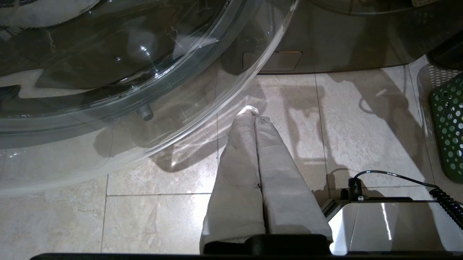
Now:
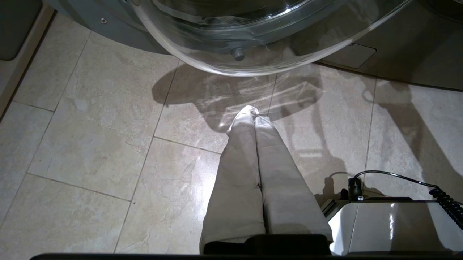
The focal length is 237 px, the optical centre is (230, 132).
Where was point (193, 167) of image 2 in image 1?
[155, 215]
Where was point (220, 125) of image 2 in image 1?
[172, 164]
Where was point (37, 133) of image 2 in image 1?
out of view
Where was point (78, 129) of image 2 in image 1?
[23, 211]
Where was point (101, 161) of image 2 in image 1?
[56, 238]
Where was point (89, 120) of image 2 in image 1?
[33, 197]
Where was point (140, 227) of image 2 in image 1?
out of view
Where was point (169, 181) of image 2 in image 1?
[134, 238]
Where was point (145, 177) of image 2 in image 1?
[108, 241]
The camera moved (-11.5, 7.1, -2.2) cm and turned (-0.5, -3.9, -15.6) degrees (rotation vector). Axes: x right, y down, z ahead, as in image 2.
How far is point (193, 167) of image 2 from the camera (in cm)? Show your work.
Match in image 1: (155, 215)
Lens distortion: small
Without the rotation = (155, 215) rotated by (0.5, 3.9, 15.6) degrees = (154, 190)
Parallax in x = 154 − 193 = -39 px
Pixels from centre = 154 − 230 = -76 px
Depth = (focal length × move right − pixels from centre × move ahead) ÷ parallax = (237 × (-11.5) − (-76) × (-2.2)) ÷ (-39) = (-2725.5 − 167.2) ÷ (-39) = -2892.7 ÷ (-39) = 74.2 cm
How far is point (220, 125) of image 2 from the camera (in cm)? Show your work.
Match in image 1: (172, 164)
Lens distortion: small
Without the rotation = (172, 164) rotated by (0.5, 3.9, 15.6) degrees = (183, 147)
Parallax in x = 183 − 220 = -37 px
Pixels from centre = 183 − 230 = -47 px
Depth = (focal length × move right − pixels from centre × move ahead) ÷ parallax = (237 × (-11.5) − (-47) × (-2.2)) ÷ (-37) = (-2725.5 − 103.4) ÷ (-37) = -2828.9 ÷ (-37) = 76.5 cm
